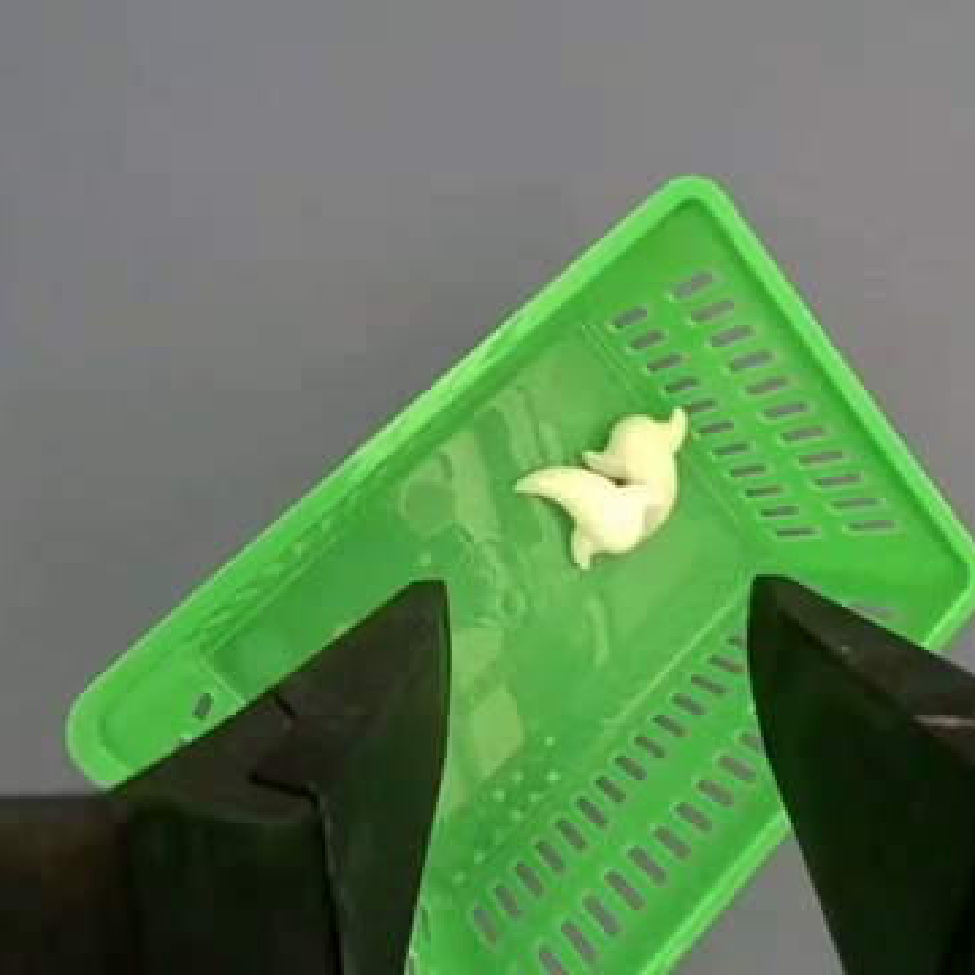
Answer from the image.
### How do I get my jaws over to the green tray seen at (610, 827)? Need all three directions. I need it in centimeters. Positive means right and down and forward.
1.1, 8.4, 6.2

